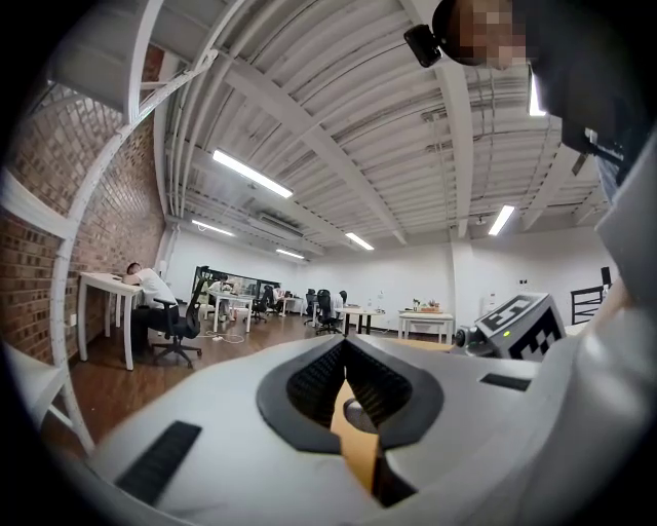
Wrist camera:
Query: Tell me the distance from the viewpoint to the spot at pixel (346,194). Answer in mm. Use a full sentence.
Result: The spot at pixel (346,194) is at a depth of 2885 mm.
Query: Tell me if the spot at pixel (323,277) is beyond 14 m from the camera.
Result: Nope
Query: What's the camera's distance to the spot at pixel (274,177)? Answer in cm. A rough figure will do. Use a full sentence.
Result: The depth of the spot at pixel (274,177) is 249 cm.
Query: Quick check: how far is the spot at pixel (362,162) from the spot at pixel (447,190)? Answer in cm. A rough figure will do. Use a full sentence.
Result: distance from the spot at pixel (362,162) to the spot at pixel (447,190) is roughly 165 cm
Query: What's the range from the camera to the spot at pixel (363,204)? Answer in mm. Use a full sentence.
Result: The estimated depth of the spot at pixel (363,204) from the camera is 3161 mm.
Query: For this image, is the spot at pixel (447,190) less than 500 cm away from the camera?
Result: Yep
